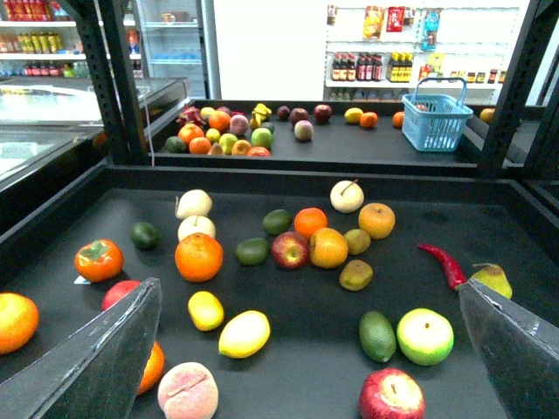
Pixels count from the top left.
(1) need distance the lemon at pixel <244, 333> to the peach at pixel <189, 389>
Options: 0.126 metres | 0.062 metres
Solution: 0.126 metres
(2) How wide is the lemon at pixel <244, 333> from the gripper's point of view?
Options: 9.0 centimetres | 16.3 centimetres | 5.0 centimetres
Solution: 9.0 centimetres
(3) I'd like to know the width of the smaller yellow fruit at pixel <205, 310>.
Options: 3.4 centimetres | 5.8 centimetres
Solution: 5.8 centimetres
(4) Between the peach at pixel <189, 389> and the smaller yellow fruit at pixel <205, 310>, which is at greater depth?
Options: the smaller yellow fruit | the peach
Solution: the smaller yellow fruit
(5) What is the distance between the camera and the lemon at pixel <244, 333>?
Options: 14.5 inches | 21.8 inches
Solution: 21.8 inches
